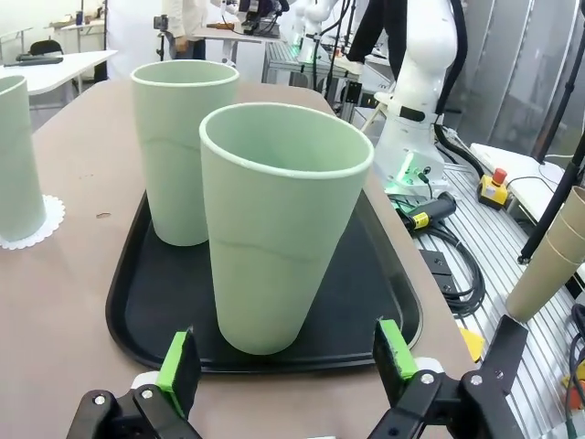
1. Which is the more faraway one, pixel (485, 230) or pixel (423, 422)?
Pixel (485, 230)
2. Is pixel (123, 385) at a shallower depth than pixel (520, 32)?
Yes
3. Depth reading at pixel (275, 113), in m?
0.178 m
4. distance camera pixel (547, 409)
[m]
0.336 m
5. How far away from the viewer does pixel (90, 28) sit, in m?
2.666 m
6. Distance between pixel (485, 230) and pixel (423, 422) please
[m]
0.799 m
